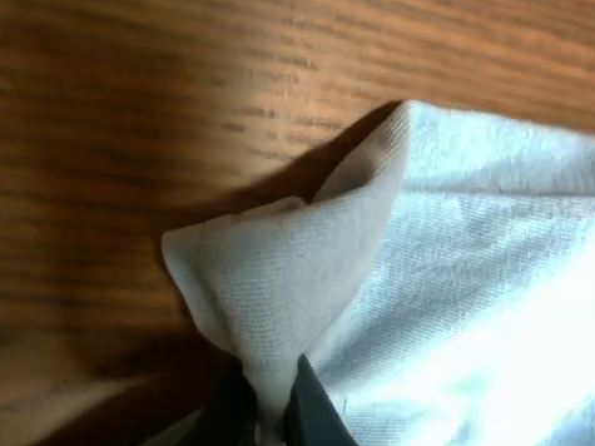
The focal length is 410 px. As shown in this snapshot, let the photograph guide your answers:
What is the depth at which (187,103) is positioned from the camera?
8.0 centimetres

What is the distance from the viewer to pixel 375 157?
0.285ft

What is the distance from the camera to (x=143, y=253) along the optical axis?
8.4cm

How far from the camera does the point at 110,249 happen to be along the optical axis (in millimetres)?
82

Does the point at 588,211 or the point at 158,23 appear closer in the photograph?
the point at 158,23

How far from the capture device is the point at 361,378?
9.7 centimetres

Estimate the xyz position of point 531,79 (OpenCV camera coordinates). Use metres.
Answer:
(0.055, -0.034, 0.100)

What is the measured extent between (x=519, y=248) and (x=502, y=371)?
0.115 feet

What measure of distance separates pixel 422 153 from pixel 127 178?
2.52 inches

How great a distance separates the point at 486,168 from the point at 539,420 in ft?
0.26

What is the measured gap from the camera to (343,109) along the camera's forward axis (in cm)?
8.9

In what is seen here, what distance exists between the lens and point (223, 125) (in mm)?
83

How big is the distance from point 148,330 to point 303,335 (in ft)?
0.11

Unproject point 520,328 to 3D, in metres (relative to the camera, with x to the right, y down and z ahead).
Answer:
(0.056, 0.027, 0.105)

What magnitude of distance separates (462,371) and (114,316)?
86mm

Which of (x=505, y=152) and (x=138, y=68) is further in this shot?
(x=505, y=152)

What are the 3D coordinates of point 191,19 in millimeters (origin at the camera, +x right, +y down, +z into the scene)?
(-21, -39, 77)

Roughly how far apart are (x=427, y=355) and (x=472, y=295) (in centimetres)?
1.8

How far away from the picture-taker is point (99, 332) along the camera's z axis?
85 millimetres

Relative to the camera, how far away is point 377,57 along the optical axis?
8.8cm

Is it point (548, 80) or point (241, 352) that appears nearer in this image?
point (241, 352)
